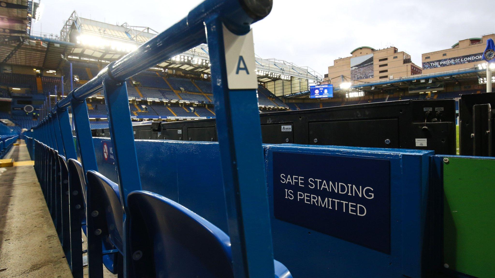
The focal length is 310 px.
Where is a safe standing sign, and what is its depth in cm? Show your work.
Position in the image: (335, 197)
Edge pixels: (273, 174), (389, 215)
Apparent size = sqrt((389 - 273)**2 + (215 - 174)**2) = 123 px
True size ~ 55.8 cm
Distance from the camera = focal length * true size / apparent size = 310 * 55.8 / 123 = 140.6 cm
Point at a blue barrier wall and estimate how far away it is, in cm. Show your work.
Position in the image: (294, 239)
Edge pixels: (96, 155), (427, 232)
Apparent size = sqrt((427 - 96)**2 + (232 - 155)**2) = 340 px
True size ~ 167.5 cm
Distance from the camera = focal length * true size / apparent size = 310 * 167.5 / 340 = 152.7 cm
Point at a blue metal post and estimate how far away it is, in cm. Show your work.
Position in the image: (122, 152)
Edge pixels: (110, 64), (127, 276)
Apparent size = sqrt((127 - 110)**2 + (276 - 64)**2) = 213 px
True size ~ 79.4 cm
Distance from the camera = focal length * true size / apparent size = 310 * 79.4 / 213 = 115.6 cm
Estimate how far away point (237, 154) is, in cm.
67.1
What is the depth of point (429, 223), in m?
1.214
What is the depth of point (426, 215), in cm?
120.5
